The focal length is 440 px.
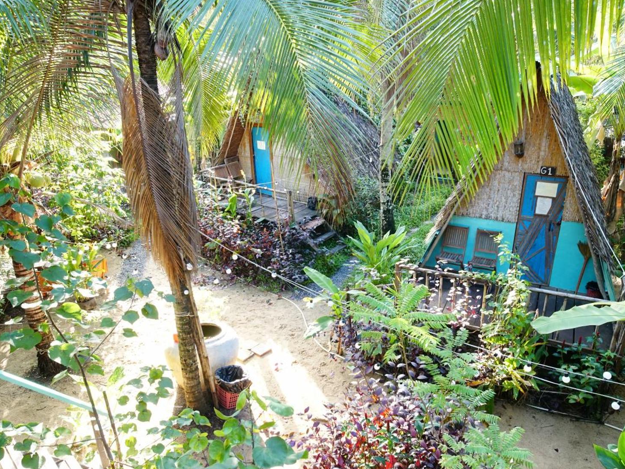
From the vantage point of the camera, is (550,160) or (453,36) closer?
(453,36)

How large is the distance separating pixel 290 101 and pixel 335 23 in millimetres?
581

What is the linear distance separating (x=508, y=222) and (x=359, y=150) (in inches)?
207

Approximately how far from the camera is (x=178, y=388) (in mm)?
5801

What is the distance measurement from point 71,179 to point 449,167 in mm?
8824

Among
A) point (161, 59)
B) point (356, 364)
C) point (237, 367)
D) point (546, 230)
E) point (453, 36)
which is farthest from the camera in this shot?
point (546, 230)

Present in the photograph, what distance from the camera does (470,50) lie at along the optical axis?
5.45 ft

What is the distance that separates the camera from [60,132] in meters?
4.85

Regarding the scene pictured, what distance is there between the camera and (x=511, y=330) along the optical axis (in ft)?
16.5

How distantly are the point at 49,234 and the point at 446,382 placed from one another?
10.1 feet

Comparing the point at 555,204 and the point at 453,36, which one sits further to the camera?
the point at 555,204

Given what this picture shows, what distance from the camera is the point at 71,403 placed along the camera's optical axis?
91.0 inches

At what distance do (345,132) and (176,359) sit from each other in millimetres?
4242

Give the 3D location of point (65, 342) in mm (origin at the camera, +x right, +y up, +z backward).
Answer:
(-1105, -485, -2003)

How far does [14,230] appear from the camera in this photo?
1.84 metres

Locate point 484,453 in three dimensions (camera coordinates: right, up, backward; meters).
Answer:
(1.17, -1.49, -2.84)

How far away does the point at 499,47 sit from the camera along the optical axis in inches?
64.0

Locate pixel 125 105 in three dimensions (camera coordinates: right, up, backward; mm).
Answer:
(-1484, 1022, -3588)

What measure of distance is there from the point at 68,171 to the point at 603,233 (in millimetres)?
9632

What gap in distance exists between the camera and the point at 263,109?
2.77 metres

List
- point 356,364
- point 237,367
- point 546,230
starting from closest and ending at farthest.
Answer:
point 356,364 < point 237,367 < point 546,230

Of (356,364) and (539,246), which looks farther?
(539,246)

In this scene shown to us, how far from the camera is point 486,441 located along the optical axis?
2.92m
